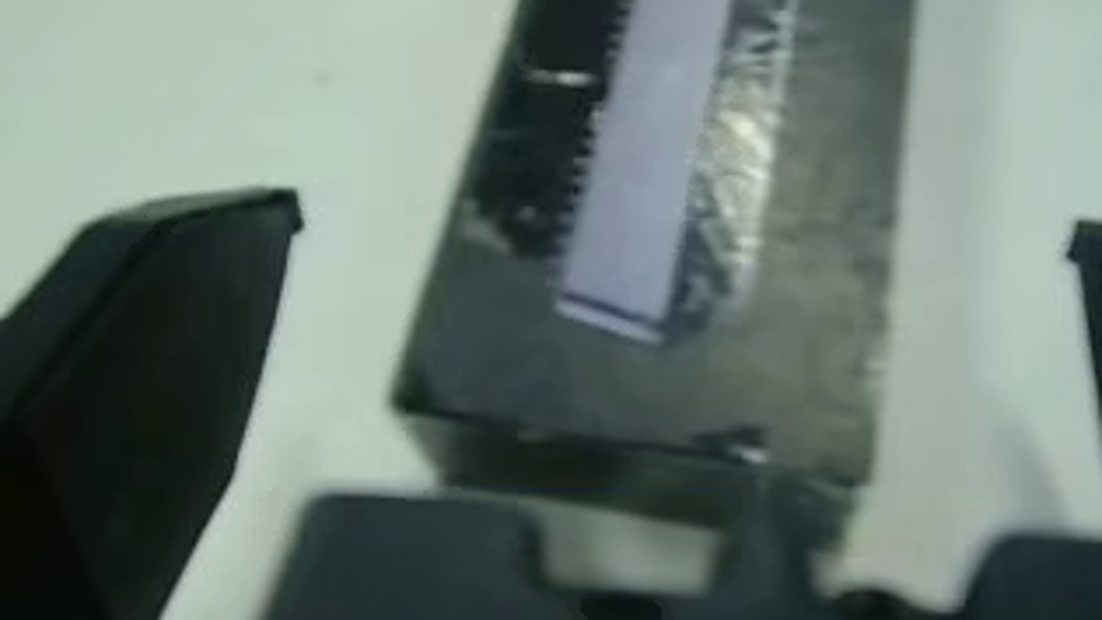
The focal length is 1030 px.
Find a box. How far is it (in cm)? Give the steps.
Position in the image: (659, 267)
Opposite edges: (479, 122), (897, 166)
Span in pixels = √((897 - 479)² + (166 - 122)²) = 420 px
Physical span ≈ 5.0 cm
Distance from the camera = focal length × physical span / span in pixels = 1030 × 5.0 / 420 = 12.3 cm
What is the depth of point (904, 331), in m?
0.142
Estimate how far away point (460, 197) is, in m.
0.118
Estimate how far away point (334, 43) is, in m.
0.169
